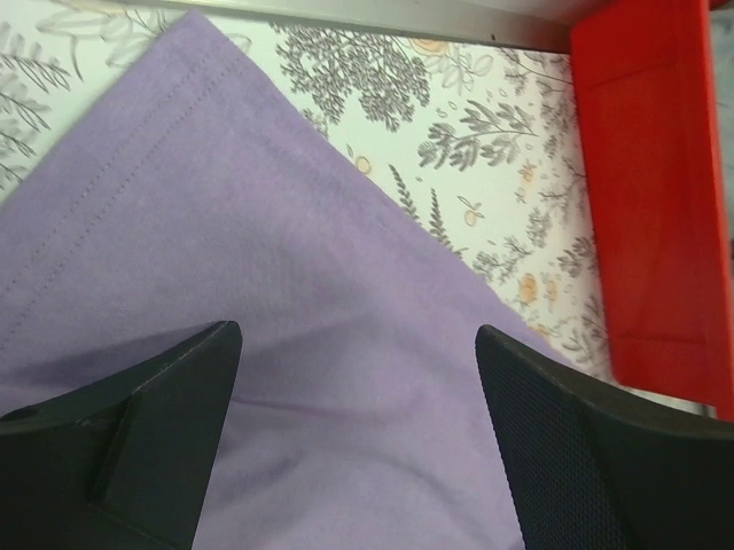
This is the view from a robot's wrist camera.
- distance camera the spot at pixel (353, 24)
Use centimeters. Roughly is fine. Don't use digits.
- nineteen centimetres
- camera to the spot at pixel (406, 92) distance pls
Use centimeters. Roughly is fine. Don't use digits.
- twenty-one centimetres
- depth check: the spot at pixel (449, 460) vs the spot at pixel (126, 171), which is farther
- the spot at pixel (449, 460)
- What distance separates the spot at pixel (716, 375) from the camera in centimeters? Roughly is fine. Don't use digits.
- twenty-seven centimetres
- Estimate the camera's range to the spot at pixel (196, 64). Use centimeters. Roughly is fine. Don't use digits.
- fifteen centimetres
